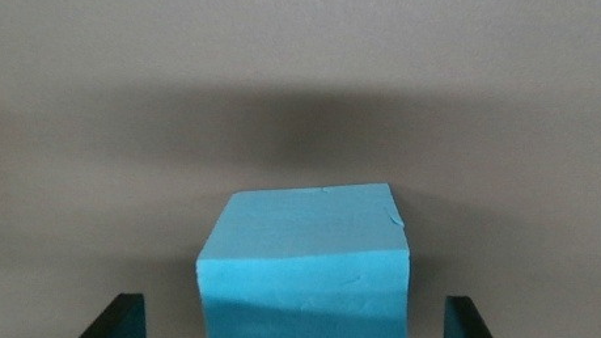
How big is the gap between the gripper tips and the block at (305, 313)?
roughly 20 mm
